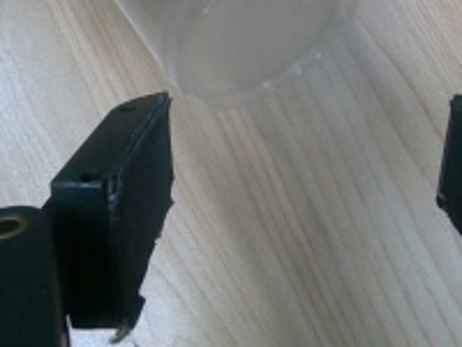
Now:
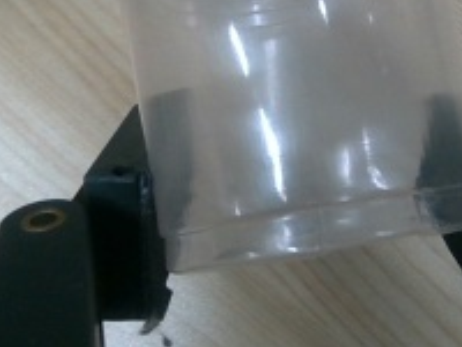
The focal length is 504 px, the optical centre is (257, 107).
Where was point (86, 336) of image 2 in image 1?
on the gripper
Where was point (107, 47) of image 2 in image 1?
[255, 131]
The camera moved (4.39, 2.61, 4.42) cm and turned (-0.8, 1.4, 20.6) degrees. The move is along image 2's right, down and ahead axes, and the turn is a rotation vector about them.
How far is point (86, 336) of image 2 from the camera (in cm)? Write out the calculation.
Same point in image 1: it moves with the camera, so can't triangulate
Depth ≈ 4.9 cm
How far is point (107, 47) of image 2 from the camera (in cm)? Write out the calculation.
Same point in image 1: (255, 131)
Lens distortion: small
Without the rotation = (255, 131) rotated by (0.8, -1.4, -20.6) degrees = (250, 125)
Parallax in x = 250 - 107 = 143 px
Pixels from centre = 250 - 257 = -7 px
Depth = (focal length * move right - pixels from centre * move ahead) / parallax = (504 * 4.39 - (-7) * 4.42) / 143 = (2212.56 - (-30.94)) / 143 = 2243.5 / 143 = 15.7 cm
